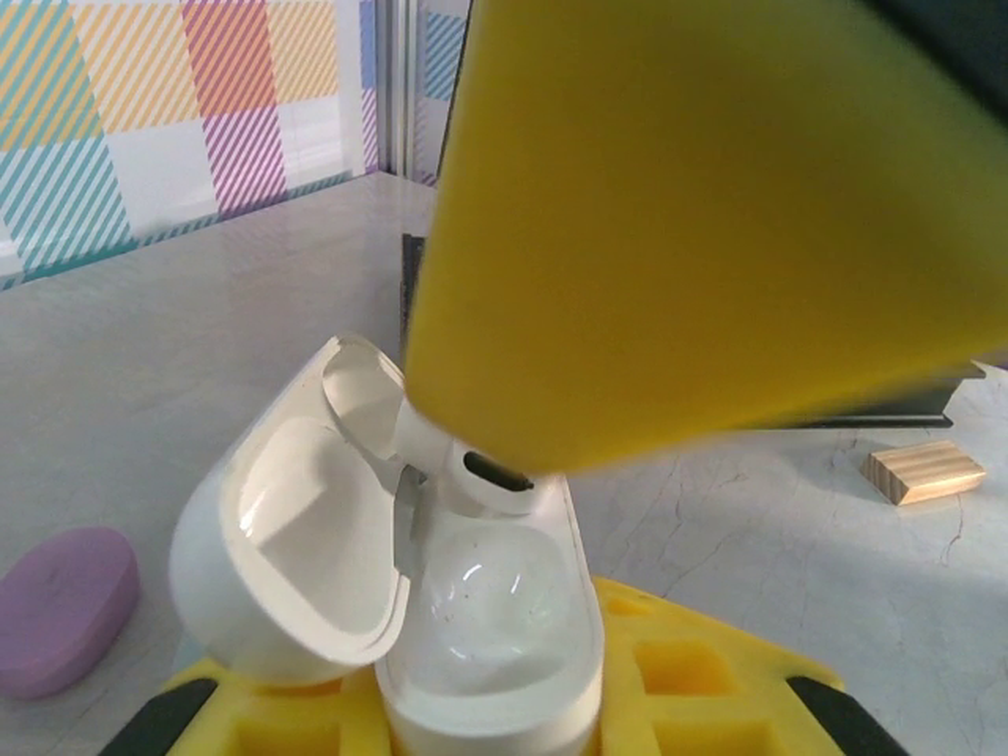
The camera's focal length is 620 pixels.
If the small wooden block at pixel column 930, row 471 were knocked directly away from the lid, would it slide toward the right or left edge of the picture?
right

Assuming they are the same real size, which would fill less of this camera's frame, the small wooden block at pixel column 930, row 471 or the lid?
the small wooden block

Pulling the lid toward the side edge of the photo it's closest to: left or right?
left

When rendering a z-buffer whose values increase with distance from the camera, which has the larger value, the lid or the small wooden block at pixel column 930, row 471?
the small wooden block

